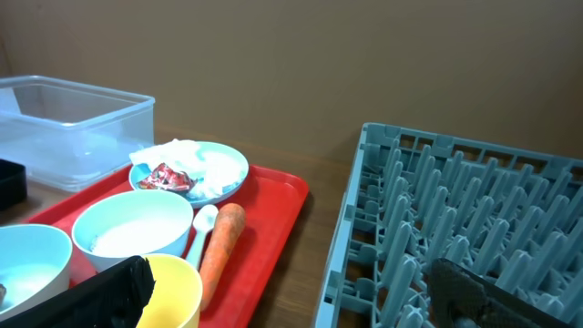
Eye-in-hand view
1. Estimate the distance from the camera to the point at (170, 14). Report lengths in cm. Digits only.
60.8
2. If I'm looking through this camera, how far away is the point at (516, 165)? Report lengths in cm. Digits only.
52.2
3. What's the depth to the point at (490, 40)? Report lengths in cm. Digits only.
46.8
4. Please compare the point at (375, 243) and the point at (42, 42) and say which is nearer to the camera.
point at (375, 243)
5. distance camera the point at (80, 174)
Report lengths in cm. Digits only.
44.0
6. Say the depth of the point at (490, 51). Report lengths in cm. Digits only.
47.3
